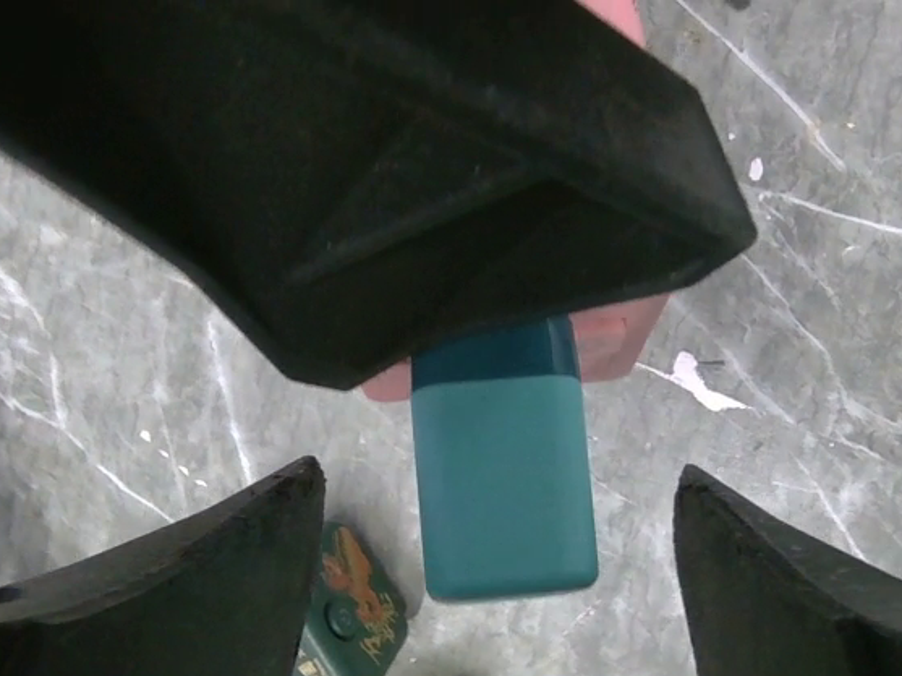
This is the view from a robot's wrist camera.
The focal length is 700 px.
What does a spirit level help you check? Whether a surface is level
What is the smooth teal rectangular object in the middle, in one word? Block
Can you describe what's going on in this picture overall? The camera looks down on a grey, marble-patterned surface with white veins and a few chipped or pale spots. A teal rectangular block sits in the middle, with something pink behind it and a large black part covering much of the top. Dark gripper fingers reach in from the lower left and right, and a dark green item with orange and gold decoration lies near the bottom left.
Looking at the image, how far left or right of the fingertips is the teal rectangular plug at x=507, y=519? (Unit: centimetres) right by 0.3
